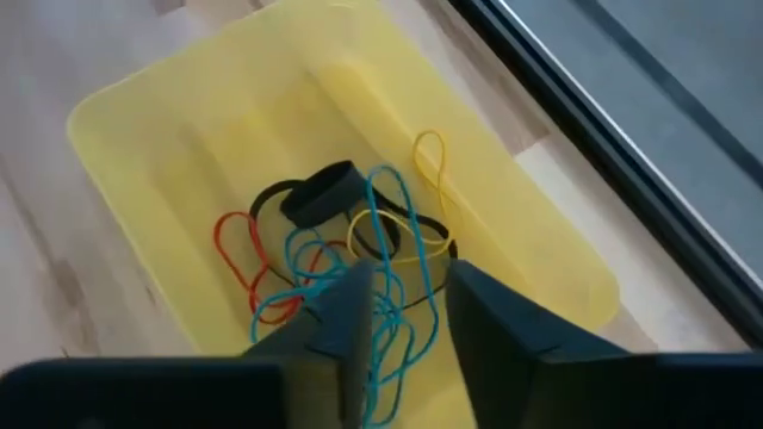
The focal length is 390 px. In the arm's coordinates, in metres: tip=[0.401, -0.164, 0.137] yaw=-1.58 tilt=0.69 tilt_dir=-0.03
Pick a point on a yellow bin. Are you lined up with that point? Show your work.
Yellow bin: pixel (308, 89)
Where the gripper would land if it went straight down: (394, 313)
Offset right in the image ≈ -0.063 m
Offset up in the image ≈ 0.163 m
Image right, in the arm's axes = (cos(yaw), sin(yaw)) = (cos(-1.58), sin(-1.58)) = (-0.009, -1.000)
Image up, in the arm's axes = (-sin(yaw), cos(yaw)) = (1.000, -0.009)
Move = offset right · image right + offset up · image up = -0.063 · (-0.009, -1.000) + 0.163 · (1.000, -0.009) = (0.164, 0.062) m
Target = tip + move = (0.401, -0.164) + (0.164, 0.062) = (0.565, -0.102) m
Distance to move = √(0.164² + 0.062²) = 0.175 m
Lined up (within 0.02 m)? 0.175 ≥ 0.02, so no
